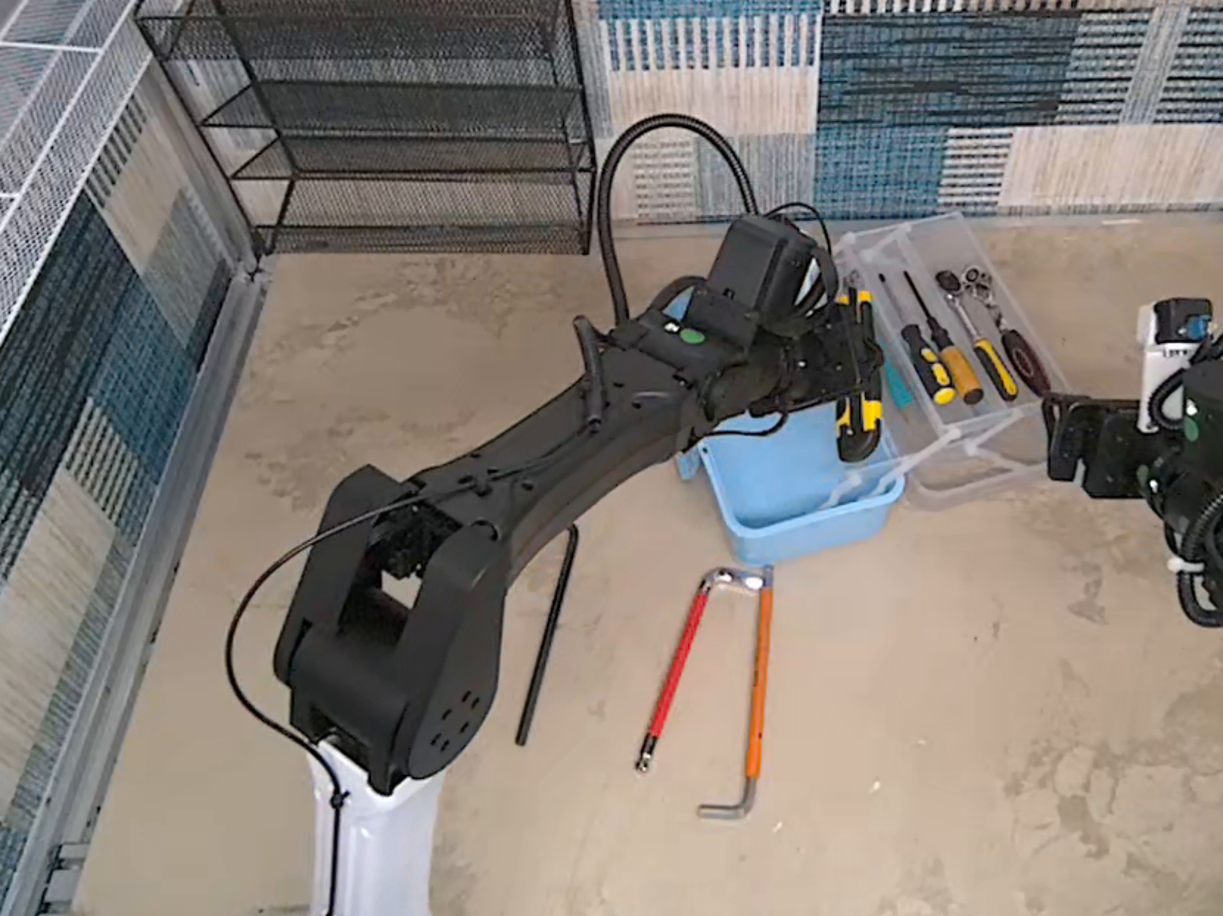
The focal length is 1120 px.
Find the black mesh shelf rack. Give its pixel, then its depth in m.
(361, 89), 1.125 m
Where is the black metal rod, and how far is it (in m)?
(523, 725), 0.890 m
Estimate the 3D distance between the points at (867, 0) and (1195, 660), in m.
0.654
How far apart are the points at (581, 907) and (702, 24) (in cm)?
77.2
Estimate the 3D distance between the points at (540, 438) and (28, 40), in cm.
59.5
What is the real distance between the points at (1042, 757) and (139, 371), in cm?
88.1
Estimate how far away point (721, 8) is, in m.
1.070
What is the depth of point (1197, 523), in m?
0.654
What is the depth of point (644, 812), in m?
0.846
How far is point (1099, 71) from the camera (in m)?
1.140
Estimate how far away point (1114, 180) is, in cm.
124.5
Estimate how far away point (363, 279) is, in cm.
120.8
